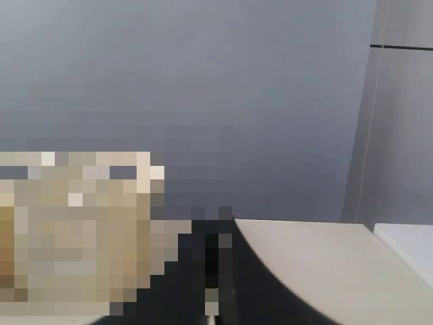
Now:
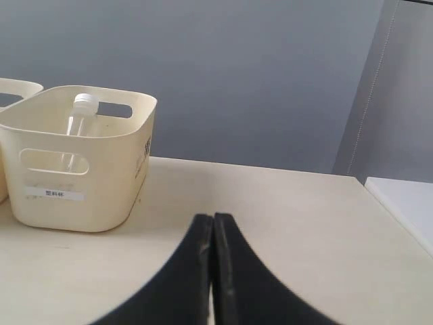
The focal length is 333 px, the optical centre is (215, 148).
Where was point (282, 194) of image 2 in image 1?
[290, 248]
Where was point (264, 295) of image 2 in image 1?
on the gripper
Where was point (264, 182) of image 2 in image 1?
[271, 236]
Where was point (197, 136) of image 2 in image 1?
[202, 192]
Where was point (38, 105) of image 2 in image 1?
[45, 177]
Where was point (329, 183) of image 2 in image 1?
[337, 232]
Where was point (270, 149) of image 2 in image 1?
[275, 200]
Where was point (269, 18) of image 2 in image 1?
[262, 77]
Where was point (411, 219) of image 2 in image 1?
[424, 266]
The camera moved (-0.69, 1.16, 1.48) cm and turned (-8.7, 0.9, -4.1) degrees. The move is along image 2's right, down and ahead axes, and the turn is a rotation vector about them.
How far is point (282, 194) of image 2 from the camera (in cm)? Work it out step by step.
In image 1: (290, 248)
Lens distortion: small
Without the rotation = (290, 248) rotated by (8.7, -0.9, 4.1) degrees = (277, 199)
Disparity in x = 277 - 282 = -5 px, too small to triangulate
Depth ~ 62.0 cm
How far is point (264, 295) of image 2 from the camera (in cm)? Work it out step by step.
In image 1: it moves with the camera, so can't triangulate
Depth ~ 6.9 cm
